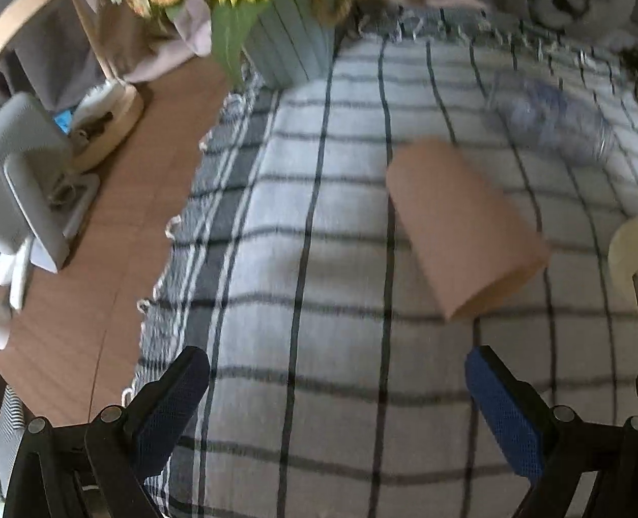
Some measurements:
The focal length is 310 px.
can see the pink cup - Y
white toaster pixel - not found
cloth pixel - 320,454
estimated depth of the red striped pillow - can't see any red striped pillow
